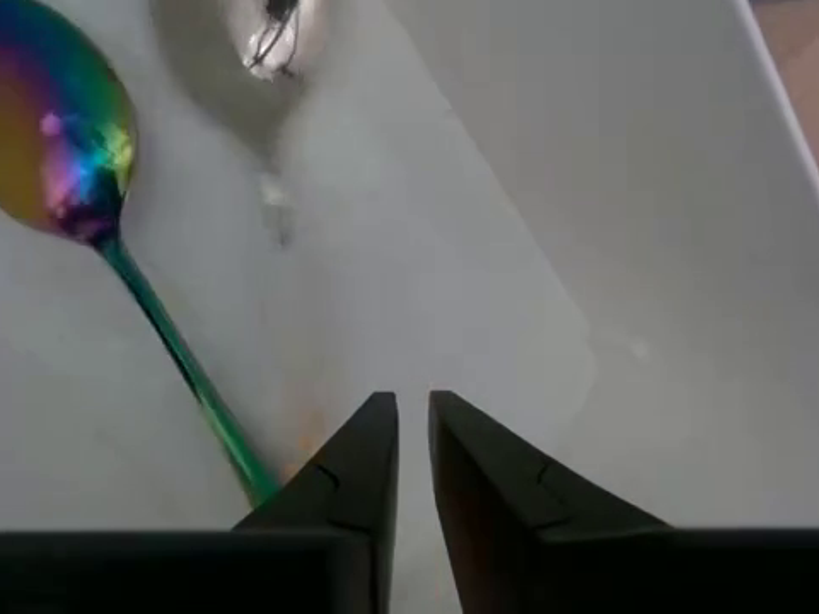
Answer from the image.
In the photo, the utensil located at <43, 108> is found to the left of the gripper.
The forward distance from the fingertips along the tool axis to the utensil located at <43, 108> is 1.8 centimetres.
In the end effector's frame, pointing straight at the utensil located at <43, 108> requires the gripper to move up.
